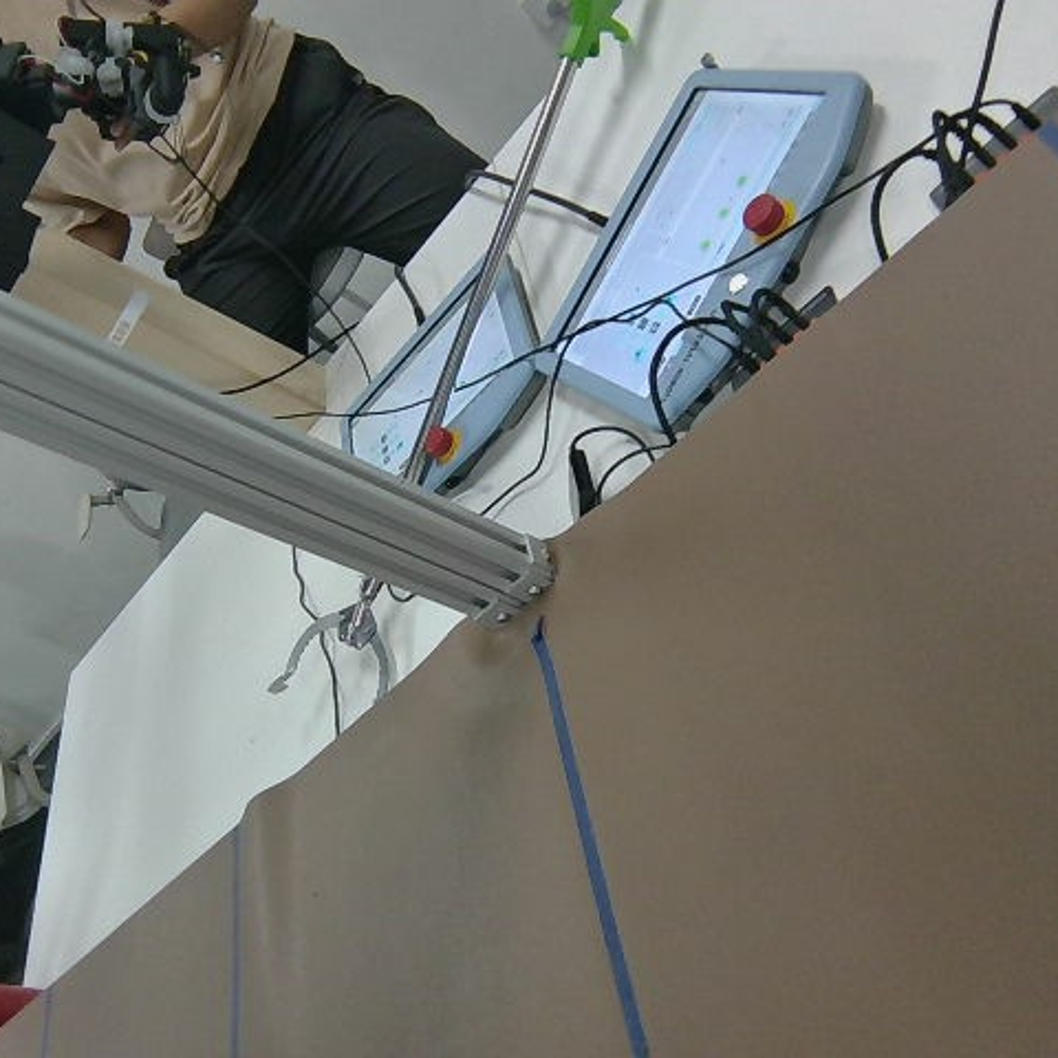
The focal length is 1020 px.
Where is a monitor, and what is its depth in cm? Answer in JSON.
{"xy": [743, 133], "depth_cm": 81.1}
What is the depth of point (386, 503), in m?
0.601
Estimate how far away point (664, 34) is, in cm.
101.9
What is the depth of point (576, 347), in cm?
89.0
